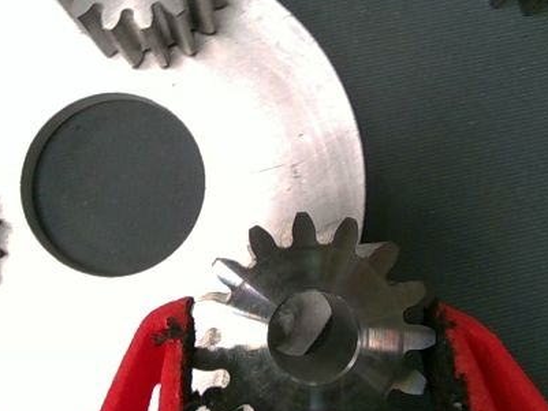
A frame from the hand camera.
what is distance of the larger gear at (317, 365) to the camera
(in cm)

8.7 cm

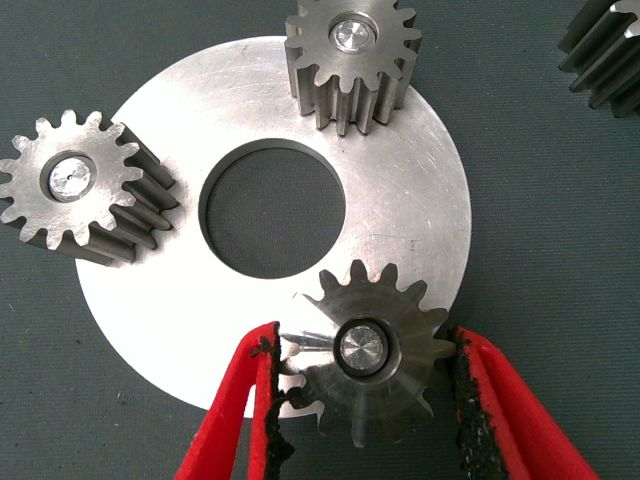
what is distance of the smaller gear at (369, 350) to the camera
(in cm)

8.5 cm

